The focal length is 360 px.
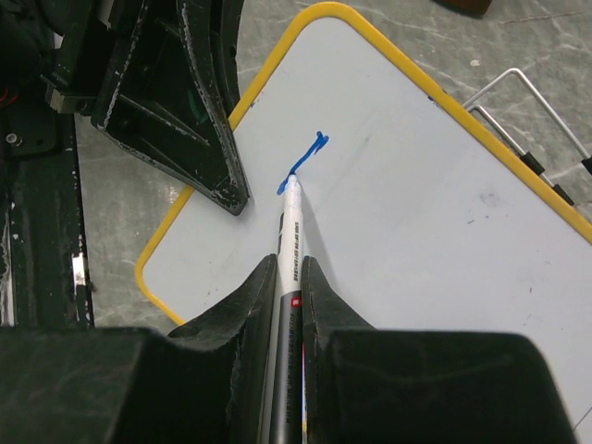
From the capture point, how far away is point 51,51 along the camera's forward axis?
37.5 cm

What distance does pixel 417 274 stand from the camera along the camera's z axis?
18.1 centimetres

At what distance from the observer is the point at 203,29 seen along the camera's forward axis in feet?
0.540

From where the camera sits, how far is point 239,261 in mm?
209

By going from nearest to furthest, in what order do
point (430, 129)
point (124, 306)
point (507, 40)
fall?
point (430, 129)
point (124, 306)
point (507, 40)

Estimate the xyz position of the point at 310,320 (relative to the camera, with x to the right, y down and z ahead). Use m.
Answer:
(0.002, 0.024, 0.086)

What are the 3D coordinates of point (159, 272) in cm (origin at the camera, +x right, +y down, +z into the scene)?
(-9.0, 3.3, 22.8)

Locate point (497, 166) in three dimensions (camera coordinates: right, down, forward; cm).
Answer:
(8.4, -2.3, 15.7)

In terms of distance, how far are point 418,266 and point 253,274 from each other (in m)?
0.092

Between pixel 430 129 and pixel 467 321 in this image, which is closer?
pixel 430 129

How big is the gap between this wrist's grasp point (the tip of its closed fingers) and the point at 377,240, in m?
0.053

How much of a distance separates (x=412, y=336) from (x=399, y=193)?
143mm

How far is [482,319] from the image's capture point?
18.0 centimetres

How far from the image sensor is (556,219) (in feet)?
0.518

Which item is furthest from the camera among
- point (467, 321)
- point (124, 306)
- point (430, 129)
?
point (124, 306)

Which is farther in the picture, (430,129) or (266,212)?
(266,212)

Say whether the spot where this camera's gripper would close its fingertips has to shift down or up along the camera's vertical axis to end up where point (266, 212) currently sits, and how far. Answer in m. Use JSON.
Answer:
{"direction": "up", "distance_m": 0.023}

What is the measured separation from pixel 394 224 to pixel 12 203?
14.07 inches

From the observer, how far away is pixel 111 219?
1.127 ft

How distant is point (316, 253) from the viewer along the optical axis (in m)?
0.193

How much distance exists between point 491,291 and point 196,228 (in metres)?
0.160

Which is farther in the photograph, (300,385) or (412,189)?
(412,189)

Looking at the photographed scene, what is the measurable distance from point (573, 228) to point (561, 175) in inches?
10.86

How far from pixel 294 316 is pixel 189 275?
127 millimetres

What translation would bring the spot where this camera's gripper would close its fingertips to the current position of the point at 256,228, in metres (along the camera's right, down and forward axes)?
(-0.020, -0.014, 0.050)

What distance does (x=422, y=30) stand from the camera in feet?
1.344

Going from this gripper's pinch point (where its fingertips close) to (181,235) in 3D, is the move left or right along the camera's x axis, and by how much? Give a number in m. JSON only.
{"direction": "left", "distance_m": 0.067}
